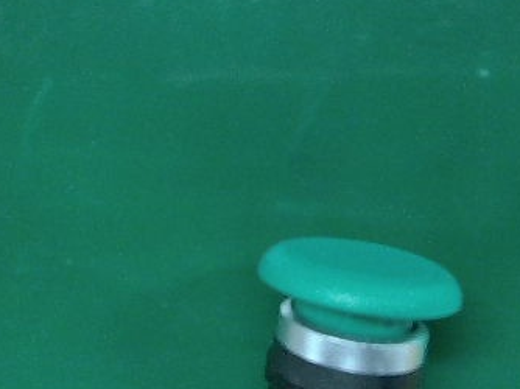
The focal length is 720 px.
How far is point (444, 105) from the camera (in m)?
0.160
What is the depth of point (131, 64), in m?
0.159
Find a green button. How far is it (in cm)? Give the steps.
Position in the image: (360, 280)
Endpoints: (260, 275), (460, 305)
Size in the image = √((460 − 260)² + (305 − 275)²) = 202 px
Actual size ≈ 4.1 cm
Distance from the camera = focal length × actual size / size in the image = 720 × 4.1 / 202 = 14.6 cm
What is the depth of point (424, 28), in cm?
15.7
